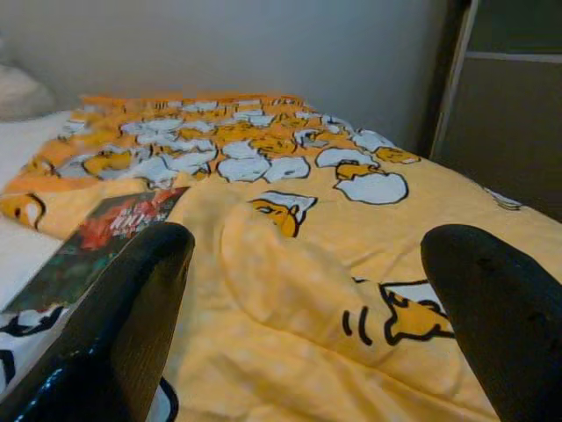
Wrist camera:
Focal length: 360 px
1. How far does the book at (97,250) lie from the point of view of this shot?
It's 38.7 cm away.
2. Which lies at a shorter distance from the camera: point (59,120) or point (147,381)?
That would be point (147,381).
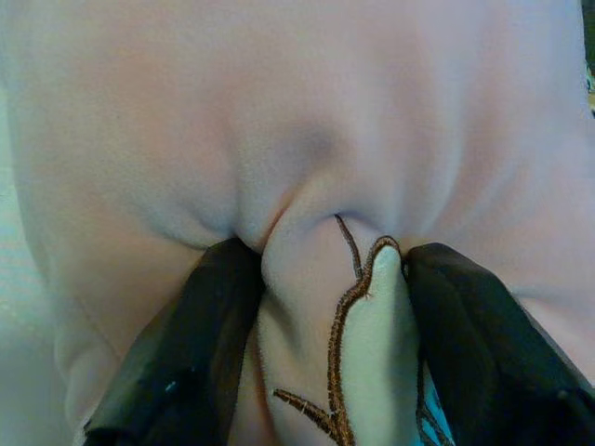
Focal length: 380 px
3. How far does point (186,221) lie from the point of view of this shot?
It's 8.4 cm away.
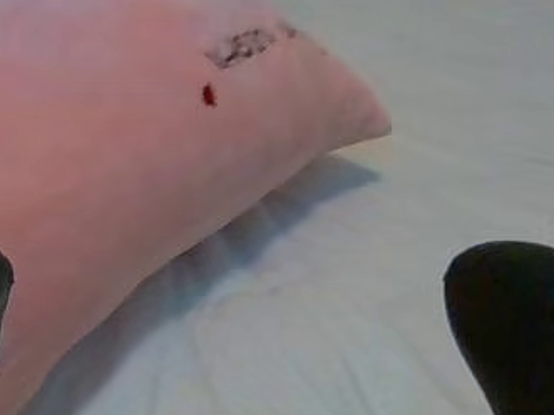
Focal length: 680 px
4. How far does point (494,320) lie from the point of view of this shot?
It's 9.5 cm away.
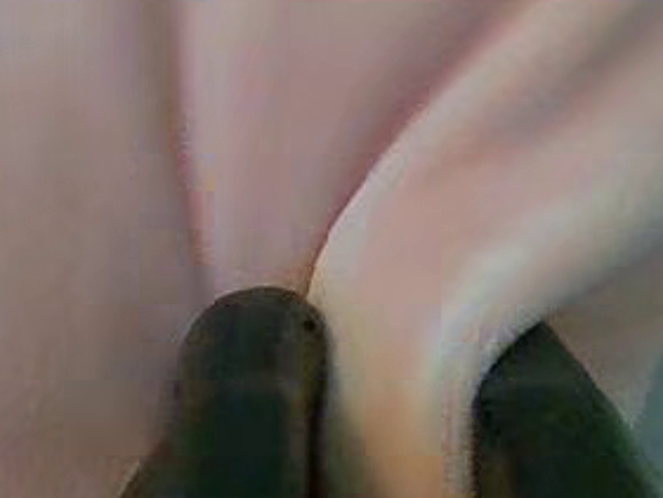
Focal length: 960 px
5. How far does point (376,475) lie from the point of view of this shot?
It's 7.6 cm away.
